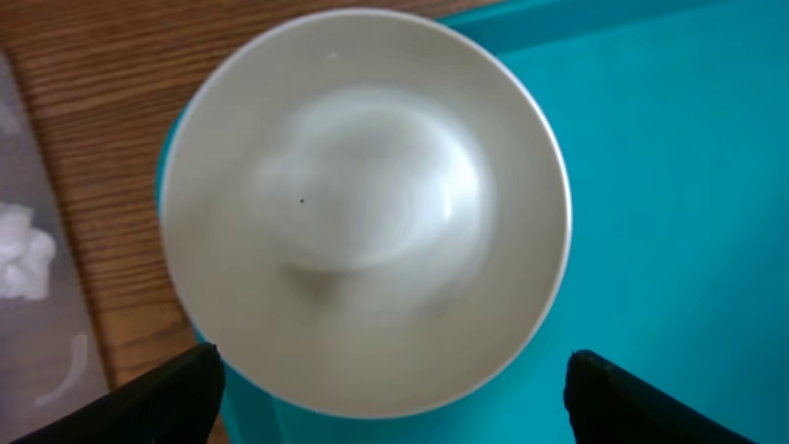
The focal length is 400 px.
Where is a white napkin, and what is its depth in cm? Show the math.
Position in the image: (26, 242)
Endpoints: (27, 207), (27, 299)
Size in pixels = 299 − 207 = 92 px
True size ≈ 3.7 cm
Distance from the camera = focal length × true size ÷ size in pixels = 400 × 3.7 ÷ 92 = 16.1 cm
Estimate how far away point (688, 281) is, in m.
0.16
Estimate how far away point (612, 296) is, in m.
0.16
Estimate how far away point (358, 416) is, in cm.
12.1
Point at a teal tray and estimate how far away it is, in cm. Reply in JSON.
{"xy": [654, 75], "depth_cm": 15.0}
